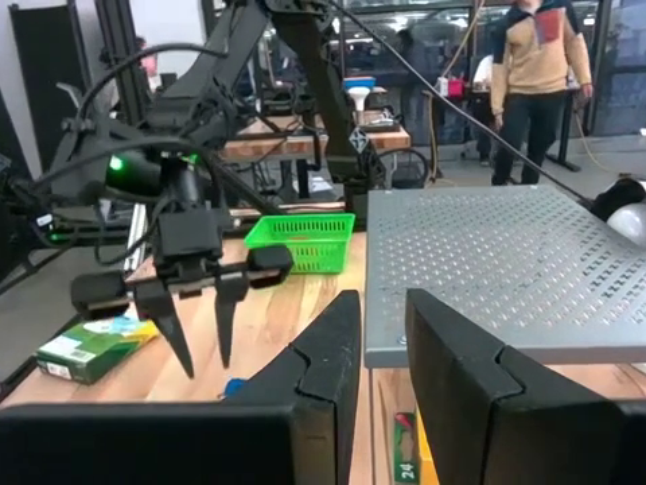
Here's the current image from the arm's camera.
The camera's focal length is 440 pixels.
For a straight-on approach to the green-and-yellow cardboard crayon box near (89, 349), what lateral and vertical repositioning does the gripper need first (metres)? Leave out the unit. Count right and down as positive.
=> (-0.272, 0.199)
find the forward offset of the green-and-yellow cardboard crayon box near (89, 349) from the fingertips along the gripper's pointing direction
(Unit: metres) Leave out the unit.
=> 0.276
